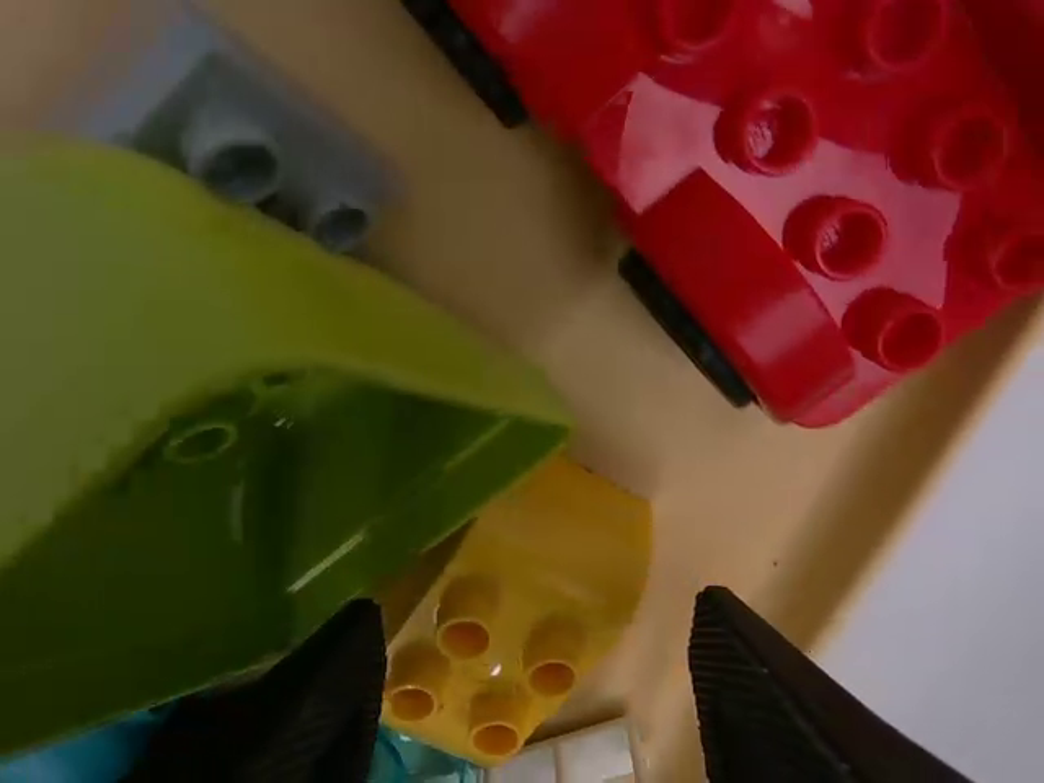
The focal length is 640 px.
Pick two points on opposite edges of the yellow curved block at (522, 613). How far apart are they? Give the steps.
Real size ≈ 5.5 cm
Endpoints: (427, 744), (616, 486)
Size in the image = sqrt((616 - 427)^2 + (744 - 486)^2) = 320 px
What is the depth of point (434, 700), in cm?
10.3
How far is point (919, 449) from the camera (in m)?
0.113
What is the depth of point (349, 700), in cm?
7.6
